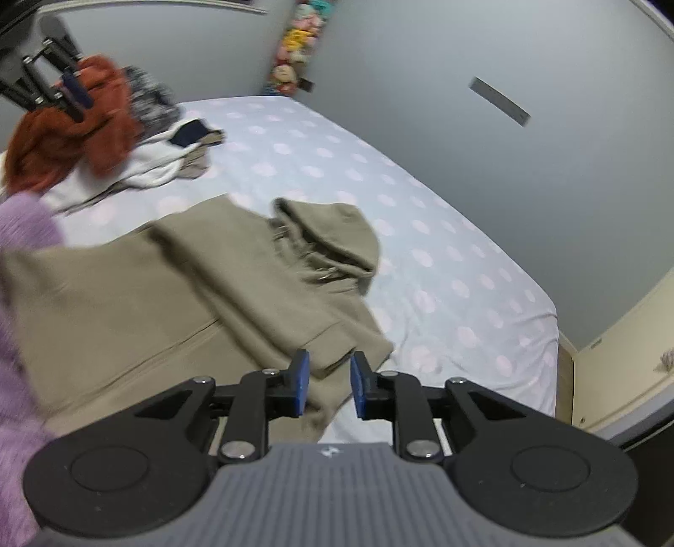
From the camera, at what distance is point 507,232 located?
6.202ft

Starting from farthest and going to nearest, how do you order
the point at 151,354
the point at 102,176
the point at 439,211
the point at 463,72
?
1. the point at 463,72
2. the point at 439,211
3. the point at 102,176
4. the point at 151,354

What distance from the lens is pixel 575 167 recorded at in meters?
1.447

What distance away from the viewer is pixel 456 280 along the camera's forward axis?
3.015ft

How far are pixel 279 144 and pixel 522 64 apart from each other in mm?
1640

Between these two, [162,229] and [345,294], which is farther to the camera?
[345,294]

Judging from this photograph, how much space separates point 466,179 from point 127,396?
211.3cm

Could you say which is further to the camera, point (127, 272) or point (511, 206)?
point (511, 206)

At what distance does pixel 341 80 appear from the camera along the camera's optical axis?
2.000m

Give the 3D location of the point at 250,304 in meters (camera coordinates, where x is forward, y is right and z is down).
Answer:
(0.503, -0.140, 0.033)

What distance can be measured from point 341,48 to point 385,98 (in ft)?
1.790

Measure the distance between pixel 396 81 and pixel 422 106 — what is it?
26.0 cm

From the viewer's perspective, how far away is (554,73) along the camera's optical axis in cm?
125.2

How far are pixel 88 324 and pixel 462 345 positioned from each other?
79.6 cm

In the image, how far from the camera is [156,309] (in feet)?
1.647

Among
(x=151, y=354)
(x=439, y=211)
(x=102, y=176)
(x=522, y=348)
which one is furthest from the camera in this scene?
(x=439, y=211)

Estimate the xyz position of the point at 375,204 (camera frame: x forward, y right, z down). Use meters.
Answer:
(1.021, 0.134, -0.267)

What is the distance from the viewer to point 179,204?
71.0 cm

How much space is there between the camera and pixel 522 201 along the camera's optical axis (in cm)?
174.9

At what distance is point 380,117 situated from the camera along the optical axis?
6.563ft

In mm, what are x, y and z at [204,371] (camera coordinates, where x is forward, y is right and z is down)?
(473, -216, 143)

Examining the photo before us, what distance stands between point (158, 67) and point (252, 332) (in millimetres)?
1930
